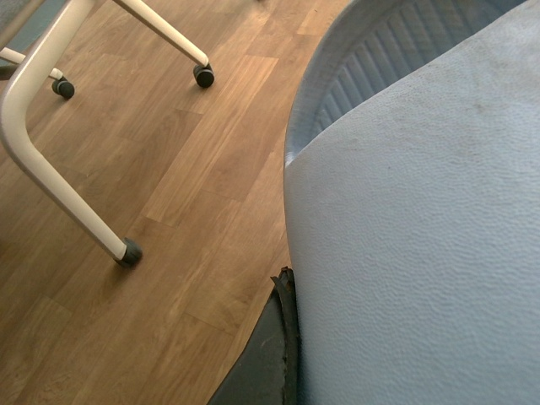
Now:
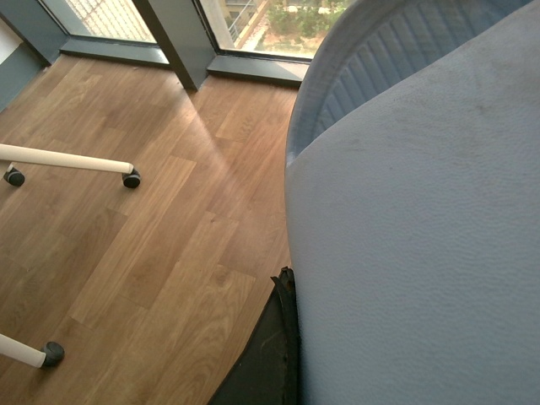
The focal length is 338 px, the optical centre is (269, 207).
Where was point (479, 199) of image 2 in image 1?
moved
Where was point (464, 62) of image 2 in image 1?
on the gripper
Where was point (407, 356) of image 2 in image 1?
on the gripper
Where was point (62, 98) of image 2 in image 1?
hidden
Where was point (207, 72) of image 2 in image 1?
hidden
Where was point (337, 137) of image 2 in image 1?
on the gripper
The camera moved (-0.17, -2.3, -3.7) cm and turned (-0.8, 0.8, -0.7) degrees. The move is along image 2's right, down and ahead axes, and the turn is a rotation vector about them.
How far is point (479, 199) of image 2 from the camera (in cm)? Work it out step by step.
Match in image 1: it moved, so can't triangulate
Estimated depth ≈ 6.0 cm
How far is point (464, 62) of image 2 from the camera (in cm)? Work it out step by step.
Match in image 1: it moves with the camera, so can't triangulate
Estimated depth ≈ 7.2 cm
